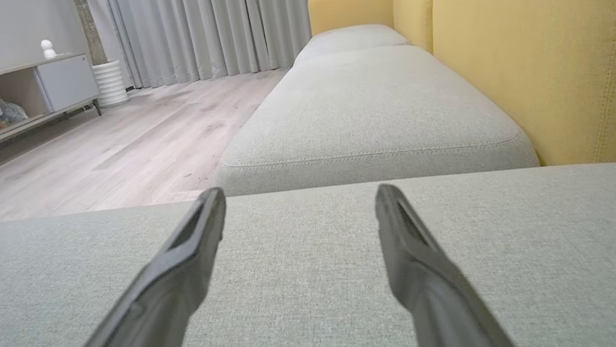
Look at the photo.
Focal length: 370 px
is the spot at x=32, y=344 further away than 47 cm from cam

No

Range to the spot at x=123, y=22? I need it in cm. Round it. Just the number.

361

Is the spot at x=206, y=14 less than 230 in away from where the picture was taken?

Yes

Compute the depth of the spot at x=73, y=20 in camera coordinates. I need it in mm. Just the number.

3036

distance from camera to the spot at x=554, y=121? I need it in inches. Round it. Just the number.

23

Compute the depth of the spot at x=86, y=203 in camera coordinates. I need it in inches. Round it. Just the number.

55

